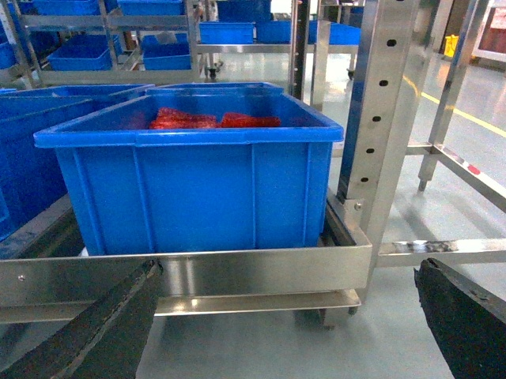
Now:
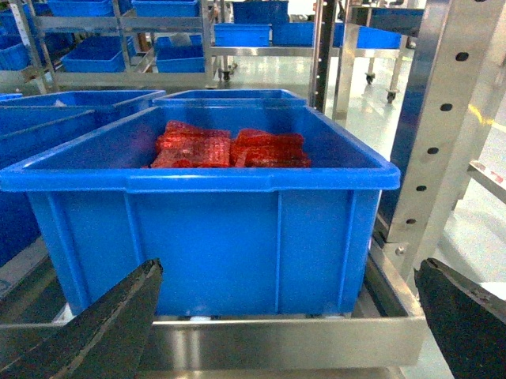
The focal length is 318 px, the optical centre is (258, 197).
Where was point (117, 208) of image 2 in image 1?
[126, 163]
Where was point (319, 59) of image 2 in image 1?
[296, 53]
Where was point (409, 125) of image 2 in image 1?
[358, 101]
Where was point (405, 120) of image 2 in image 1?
[356, 97]
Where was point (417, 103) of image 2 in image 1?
[362, 81]
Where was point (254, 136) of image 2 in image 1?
[237, 119]
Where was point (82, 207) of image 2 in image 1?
[99, 161]
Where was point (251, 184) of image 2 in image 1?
[230, 138]
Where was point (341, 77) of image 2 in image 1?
[316, 71]
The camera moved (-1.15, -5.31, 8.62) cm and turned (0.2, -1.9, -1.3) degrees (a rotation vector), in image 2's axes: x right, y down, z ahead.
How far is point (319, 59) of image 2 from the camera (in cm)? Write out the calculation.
Same point in image 1: (296, 53)
Lens distortion: small
Without the rotation = (296, 53) rotated by (-0.2, 1.9, 1.3) degrees = (310, 55)
Shift in x = 310 − 319 = -9 px, too small to triangulate
Estimated depth ≈ 91.5 cm
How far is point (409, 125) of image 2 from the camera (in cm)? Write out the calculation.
Same point in image 1: (358, 101)
Lens distortion: small
Without the rotation = (358, 101) rotated by (-0.2, 1.9, 1.3) degrees = (372, 104)
Shift in x = 372 − 409 = -37 px
Pixels from centre = 372 − 258 = 114 px
Depth = (focal length × move right − pixels from centre × move ahead) / shift = (318 × (-1.15) − 114 × 8.62) / (-37) = (-365.7 − 982.68) / (-37) = -1348.38 / (-37) = 36.4 cm
